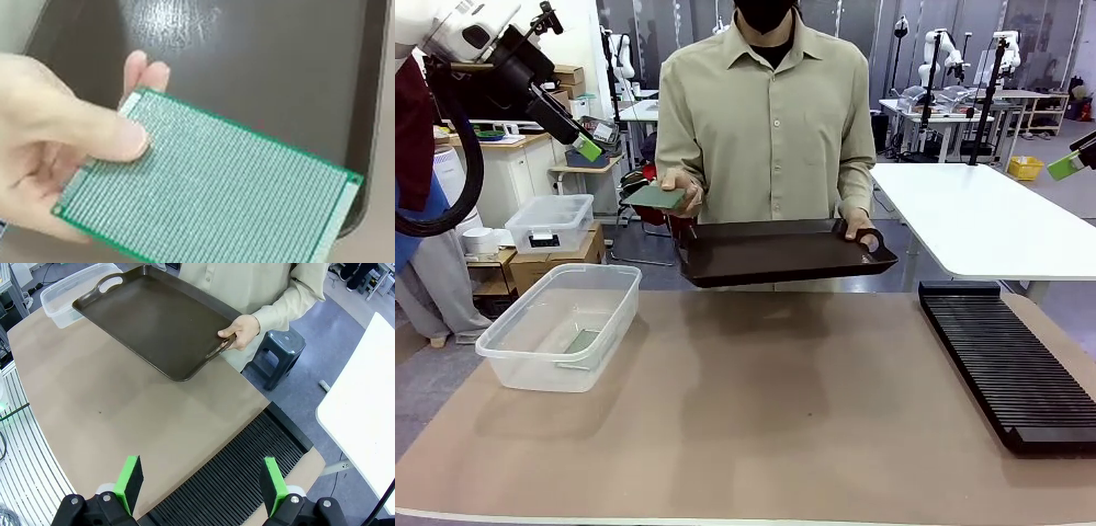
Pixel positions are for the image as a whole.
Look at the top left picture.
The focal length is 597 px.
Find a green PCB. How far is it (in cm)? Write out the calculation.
Position in the image: (207, 204)
Opposite edges: (134, 163), (326, 255)
Size in pixels = √((326 − 134)² + (255 − 163)²) = 213 px
True size ≈ 10.7 cm
Depth = focal length × true size / size in pixels = 597 × 10.7 / 213 = 30.0 cm
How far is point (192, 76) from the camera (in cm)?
48.7
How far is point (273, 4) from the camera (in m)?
0.503
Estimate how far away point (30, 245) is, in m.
0.608
